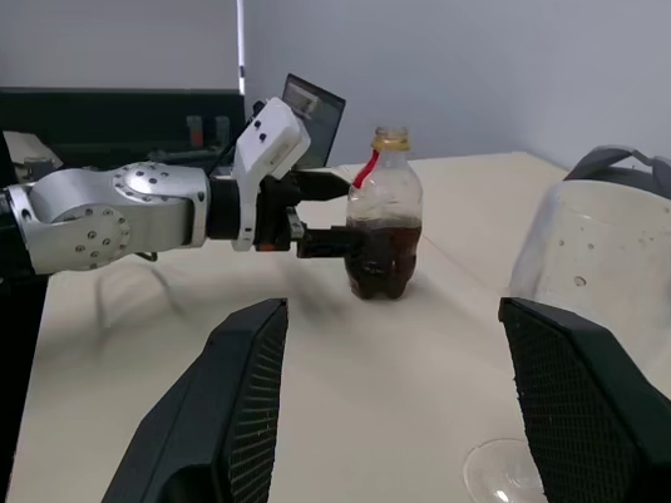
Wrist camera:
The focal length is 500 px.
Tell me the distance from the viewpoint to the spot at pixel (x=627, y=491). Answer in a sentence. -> Looking through the camera, the spot at pixel (x=627, y=491) is about 0.059 m away.
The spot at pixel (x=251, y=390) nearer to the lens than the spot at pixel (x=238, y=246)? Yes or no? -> yes
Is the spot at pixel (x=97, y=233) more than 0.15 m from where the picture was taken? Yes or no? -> yes
